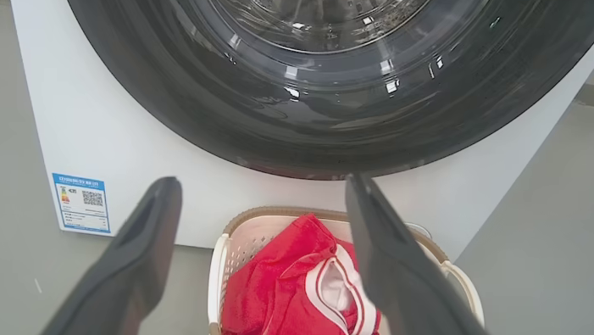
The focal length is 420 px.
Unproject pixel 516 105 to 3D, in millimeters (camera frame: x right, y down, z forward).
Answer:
(228, -65, 441)

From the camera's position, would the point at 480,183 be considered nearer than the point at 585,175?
Yes

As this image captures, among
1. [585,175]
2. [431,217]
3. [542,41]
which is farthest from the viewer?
[585,175]

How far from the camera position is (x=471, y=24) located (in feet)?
1.43

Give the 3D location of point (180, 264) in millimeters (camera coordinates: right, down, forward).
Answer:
(-174, 144, 607)

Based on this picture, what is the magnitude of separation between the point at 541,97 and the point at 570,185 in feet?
2.65

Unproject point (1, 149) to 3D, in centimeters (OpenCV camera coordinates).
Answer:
(-50.2, -2.9, 65.1)

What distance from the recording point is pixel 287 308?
502 mm

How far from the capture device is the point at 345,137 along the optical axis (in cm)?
48.2

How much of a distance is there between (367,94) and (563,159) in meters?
0.94

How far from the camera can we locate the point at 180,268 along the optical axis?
602 millimetres

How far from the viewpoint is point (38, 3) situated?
14.52 inches

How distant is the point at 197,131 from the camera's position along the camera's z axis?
0.45 meters

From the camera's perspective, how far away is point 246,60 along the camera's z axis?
0.46 meters

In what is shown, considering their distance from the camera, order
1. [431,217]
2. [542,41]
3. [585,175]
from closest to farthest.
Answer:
[542,41]
[431,217]
[585,175]

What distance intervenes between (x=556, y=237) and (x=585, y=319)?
19.7cm

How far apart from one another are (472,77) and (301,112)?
0.617 feet

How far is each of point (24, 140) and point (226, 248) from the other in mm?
450

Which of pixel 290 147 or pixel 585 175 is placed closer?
pixel 290 147

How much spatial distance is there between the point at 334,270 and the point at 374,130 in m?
0.20

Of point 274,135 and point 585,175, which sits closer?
point 274,135

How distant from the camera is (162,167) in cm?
51.5

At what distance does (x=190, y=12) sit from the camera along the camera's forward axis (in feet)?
1.33
